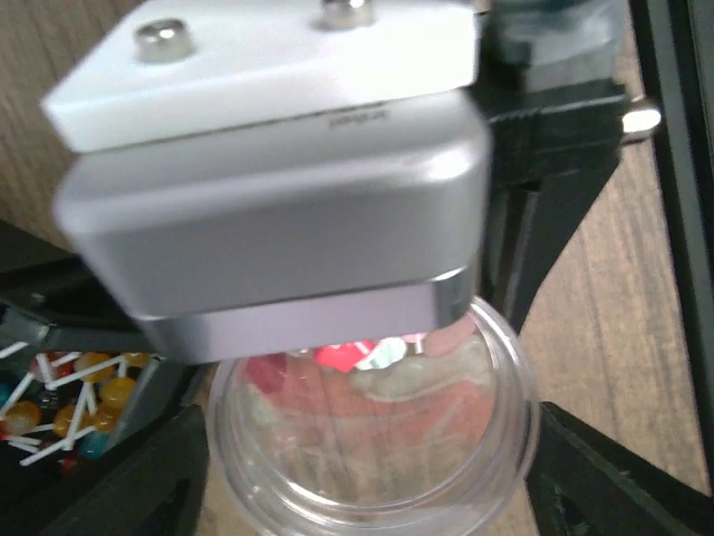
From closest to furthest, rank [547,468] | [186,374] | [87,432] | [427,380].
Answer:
1. [547,468]
2. [427,380]
3. [186,374]
4. [87,432]

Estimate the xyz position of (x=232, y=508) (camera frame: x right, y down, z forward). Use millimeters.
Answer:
(-66, 122, 223)

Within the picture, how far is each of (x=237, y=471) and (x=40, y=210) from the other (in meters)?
0.164

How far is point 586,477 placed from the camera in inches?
2.92

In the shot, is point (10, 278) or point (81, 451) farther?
point (81, 451)

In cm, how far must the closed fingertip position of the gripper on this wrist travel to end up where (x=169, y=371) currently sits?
10.6

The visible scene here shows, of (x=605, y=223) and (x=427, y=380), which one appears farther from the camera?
(x=605, y=223)

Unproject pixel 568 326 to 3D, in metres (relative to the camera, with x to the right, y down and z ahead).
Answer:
(0.101, 0.027, 0.212)

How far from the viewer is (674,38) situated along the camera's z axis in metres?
0.191

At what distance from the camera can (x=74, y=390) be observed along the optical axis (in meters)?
0.200

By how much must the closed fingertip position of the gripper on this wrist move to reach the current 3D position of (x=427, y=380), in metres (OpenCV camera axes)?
(0.018, -0.004, 0.028)

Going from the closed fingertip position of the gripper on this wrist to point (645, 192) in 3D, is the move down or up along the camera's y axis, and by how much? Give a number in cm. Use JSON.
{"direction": "up", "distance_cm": 7.2}

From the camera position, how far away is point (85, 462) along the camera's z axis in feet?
0.659

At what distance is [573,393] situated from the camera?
218 millimetres

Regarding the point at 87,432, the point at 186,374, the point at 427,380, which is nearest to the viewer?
the point at 427,380

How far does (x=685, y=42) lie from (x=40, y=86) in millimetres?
282

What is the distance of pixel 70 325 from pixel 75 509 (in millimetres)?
85

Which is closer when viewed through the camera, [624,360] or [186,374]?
[186,374]

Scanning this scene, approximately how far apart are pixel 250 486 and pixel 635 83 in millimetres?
222

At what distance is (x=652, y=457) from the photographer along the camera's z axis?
0.225 metres

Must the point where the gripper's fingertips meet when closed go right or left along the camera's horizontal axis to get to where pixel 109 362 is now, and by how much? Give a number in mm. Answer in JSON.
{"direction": "left", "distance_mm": 112}

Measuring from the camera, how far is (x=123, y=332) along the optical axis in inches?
5.56

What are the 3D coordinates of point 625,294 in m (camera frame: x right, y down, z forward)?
(0.128, 0.011, 0.210)

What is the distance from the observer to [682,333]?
8.45 inches

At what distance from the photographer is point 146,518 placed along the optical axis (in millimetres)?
78

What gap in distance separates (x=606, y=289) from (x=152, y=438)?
0.205 meters
